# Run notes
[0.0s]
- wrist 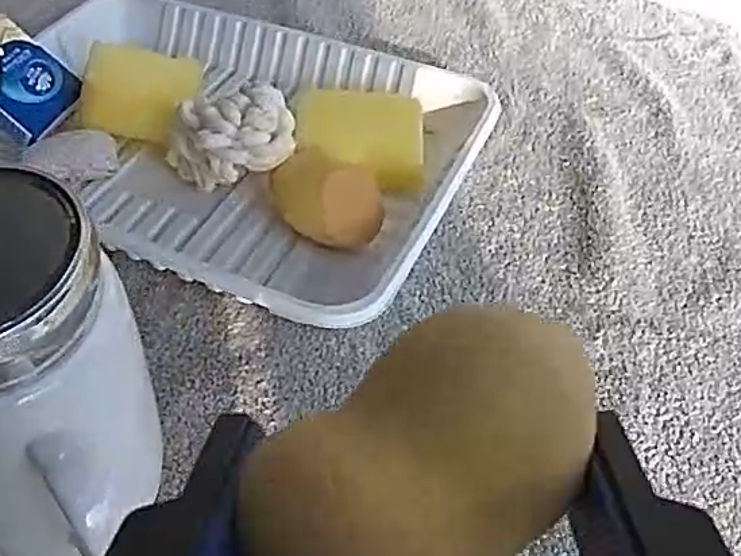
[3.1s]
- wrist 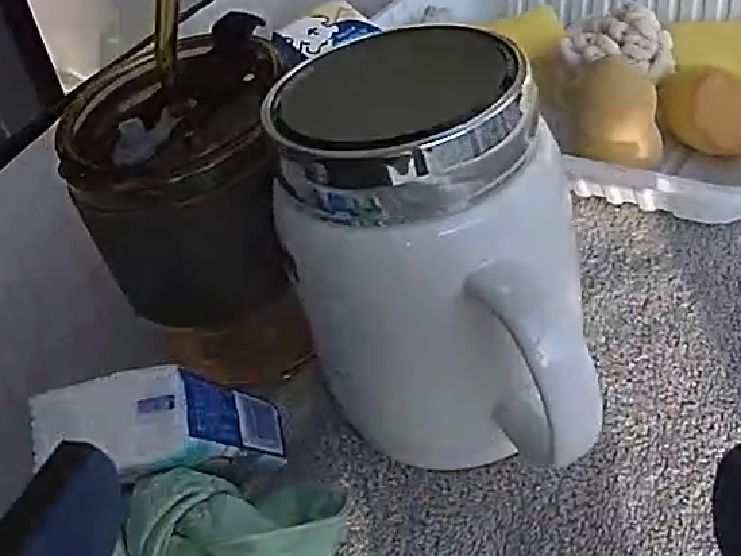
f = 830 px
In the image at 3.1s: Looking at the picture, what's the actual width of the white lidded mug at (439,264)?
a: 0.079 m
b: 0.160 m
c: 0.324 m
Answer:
a
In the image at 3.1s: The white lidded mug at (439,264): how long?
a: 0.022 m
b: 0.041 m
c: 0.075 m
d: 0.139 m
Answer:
d
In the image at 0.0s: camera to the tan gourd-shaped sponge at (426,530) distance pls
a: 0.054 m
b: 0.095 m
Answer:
b
